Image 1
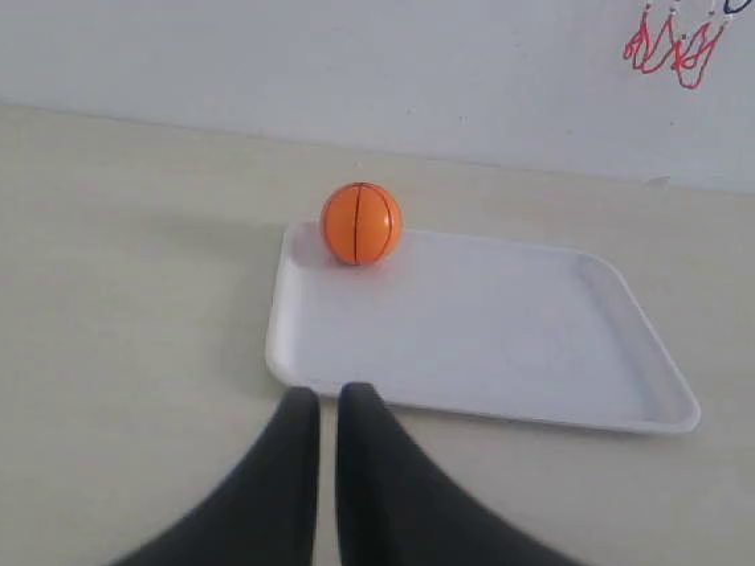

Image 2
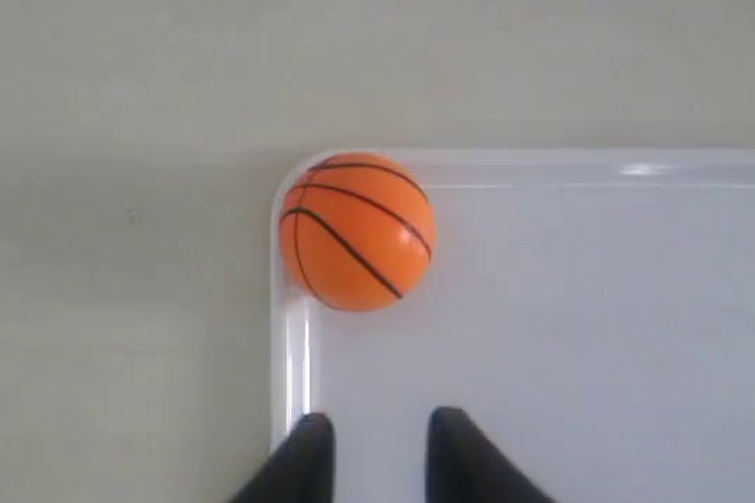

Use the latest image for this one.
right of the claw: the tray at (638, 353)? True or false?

True

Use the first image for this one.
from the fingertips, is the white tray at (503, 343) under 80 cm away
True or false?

True

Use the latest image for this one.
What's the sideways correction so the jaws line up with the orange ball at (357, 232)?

Lining my fingers up with the orange ball at (357, 232) takes a sideways move of 1.0 cm to the left.

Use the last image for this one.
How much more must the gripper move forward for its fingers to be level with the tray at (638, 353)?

The approach-axis offset between the TCP and the tray at (638, 353) is 17.5 cm.

